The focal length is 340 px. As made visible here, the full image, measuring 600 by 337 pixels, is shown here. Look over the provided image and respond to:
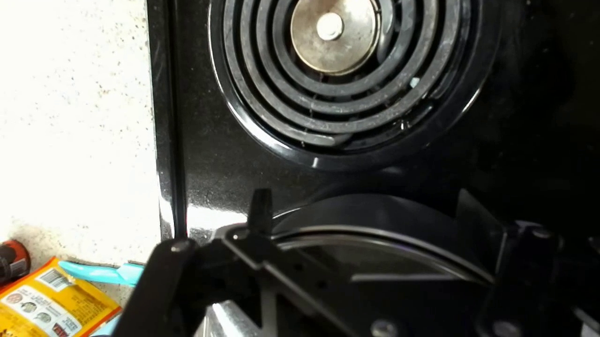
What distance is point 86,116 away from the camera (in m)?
0.369

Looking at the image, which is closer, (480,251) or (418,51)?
(480,251)

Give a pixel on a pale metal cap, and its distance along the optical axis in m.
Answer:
(333, 47), 0.209 m

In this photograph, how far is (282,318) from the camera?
3.92 inches

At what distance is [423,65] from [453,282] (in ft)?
0.465

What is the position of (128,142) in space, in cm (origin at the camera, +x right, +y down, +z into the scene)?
(-18.1, -2.7, 35.8)

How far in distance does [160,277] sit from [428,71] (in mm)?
175

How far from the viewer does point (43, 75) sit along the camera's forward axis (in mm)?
378

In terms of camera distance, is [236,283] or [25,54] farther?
[25,54]

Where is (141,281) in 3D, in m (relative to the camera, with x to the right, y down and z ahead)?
(-0.043, 0.030, 0.092)

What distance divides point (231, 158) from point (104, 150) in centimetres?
18.9

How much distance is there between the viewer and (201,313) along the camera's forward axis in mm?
111

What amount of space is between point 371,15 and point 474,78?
70 mm

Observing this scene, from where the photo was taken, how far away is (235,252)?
0.352 ft

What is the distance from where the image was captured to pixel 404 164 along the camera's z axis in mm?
228

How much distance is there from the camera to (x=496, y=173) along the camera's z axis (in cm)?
21.1

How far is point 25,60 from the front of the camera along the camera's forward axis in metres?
0.382

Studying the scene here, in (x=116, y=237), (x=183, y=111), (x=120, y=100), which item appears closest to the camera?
(x=183, y=111)
